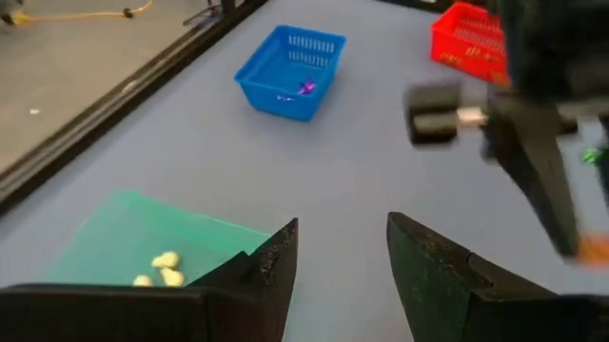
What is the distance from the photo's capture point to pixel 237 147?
1.335 feet

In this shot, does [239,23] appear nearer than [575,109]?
No

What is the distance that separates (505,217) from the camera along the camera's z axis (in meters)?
0.339

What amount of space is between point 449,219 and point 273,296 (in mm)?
319

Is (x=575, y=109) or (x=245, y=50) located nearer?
(x=575, y=109)

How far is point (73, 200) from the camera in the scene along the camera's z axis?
363 millimetres

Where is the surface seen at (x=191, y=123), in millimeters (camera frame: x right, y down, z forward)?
(-164, -73, 435)

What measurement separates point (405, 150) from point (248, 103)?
22.6 cm

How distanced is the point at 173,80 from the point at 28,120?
1758 millimetres

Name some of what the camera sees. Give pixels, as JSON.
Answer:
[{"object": "purple trinket", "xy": [306, 87]}]

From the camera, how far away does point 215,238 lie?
305 millimetres

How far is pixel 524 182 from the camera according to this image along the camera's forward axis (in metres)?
0.164

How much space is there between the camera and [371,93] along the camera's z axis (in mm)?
465

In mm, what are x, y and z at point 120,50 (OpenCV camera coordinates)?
(-1250, -827, 2040)

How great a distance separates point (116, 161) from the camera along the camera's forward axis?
1.305 feet

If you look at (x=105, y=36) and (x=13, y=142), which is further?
(x=105, y=36)

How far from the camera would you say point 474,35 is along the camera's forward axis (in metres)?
0.521

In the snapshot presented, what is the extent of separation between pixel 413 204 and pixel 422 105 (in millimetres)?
193
